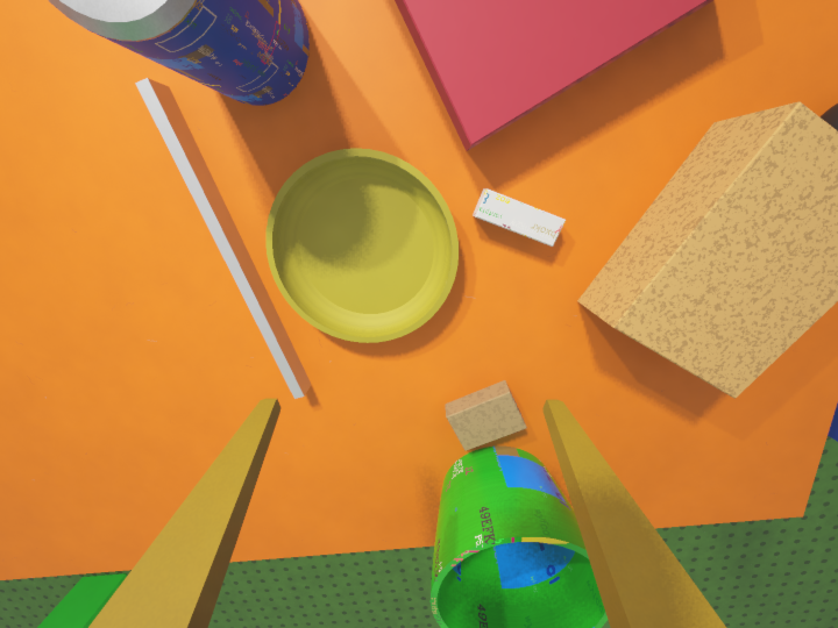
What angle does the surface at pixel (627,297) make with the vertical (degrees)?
0 degrees
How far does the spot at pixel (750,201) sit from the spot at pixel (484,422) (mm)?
221 millimetres
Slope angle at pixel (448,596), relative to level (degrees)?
84 degrees
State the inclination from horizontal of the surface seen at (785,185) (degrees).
0 degrees
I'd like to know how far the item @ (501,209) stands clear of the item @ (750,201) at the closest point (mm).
48 millimetres
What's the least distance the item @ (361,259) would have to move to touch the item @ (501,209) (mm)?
15 millimetres
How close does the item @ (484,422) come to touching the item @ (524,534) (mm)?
16 millimetres
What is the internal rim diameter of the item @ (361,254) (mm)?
126 millimetres
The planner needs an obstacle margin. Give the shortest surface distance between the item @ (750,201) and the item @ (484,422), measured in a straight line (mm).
87 millimetres
